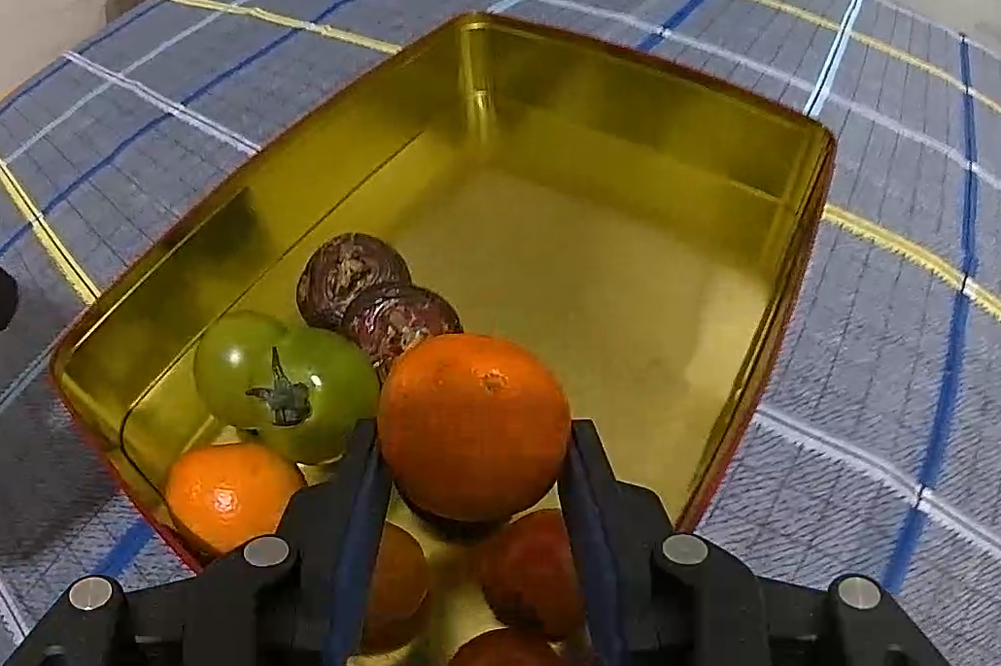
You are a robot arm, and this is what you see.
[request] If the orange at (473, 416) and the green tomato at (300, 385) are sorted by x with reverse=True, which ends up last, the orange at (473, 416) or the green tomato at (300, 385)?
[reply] the green tomato
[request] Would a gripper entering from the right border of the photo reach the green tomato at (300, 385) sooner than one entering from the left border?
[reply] no
